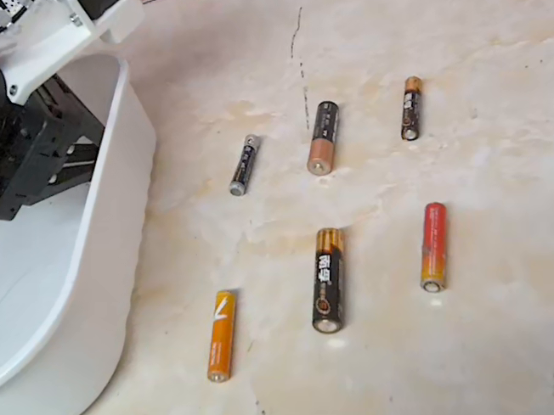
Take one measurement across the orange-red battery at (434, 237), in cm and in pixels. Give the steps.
Physical span ≈ 4.2 cm
Endpoints: (433, 292), (436, 203)
Apparent span = √((436 - 433)² + (292 - 203)²) = 89 px
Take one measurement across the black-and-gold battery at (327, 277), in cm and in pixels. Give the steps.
Physical span ≈ 5.1 cm
Endpoints: (327, 228), (327, 333)
Apparent span = 333 - 228 = 105 px
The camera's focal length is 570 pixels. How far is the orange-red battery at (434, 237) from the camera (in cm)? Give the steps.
Depth = focal length × physical span / apparent span = 570 × 4.2 / 89 = 26.9 cm
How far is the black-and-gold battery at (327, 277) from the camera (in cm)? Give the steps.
Depth = focal length × physical span / apparent span = 570 × 5.1 / 105 = 27.7 cm
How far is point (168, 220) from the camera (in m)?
0.36
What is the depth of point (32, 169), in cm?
32.6
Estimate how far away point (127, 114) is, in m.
0.35
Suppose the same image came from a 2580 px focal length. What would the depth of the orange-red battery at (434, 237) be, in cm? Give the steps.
Depth = focal length × physical span / apparent span = 2580 × 4.2 / 89 = 121.8 cm
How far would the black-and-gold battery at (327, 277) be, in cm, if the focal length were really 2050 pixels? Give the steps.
Depth = focal length × physical span / apparent span = 2050 × 5.1 / 105 = 99.6 cm
